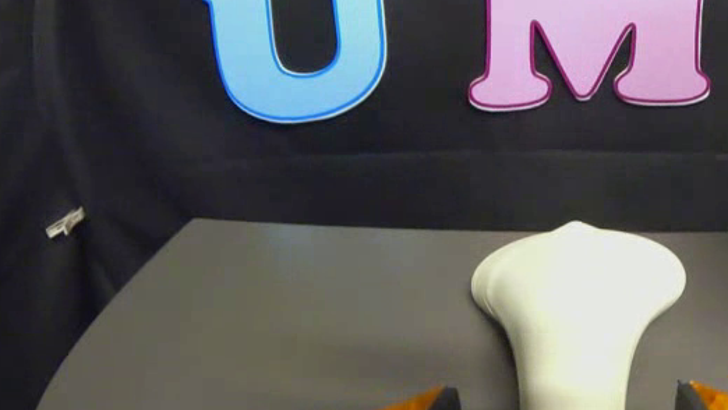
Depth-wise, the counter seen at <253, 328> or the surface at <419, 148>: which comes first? The counter seen at <253, 328>.
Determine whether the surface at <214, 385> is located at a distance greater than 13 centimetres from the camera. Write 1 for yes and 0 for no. 1
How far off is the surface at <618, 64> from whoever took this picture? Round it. Roughly 55 centimetres.
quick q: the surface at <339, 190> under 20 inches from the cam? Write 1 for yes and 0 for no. 0
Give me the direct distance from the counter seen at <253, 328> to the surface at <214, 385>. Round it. Roughly 5 centimetres.
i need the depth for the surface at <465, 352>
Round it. Roughly 22 centimetres.
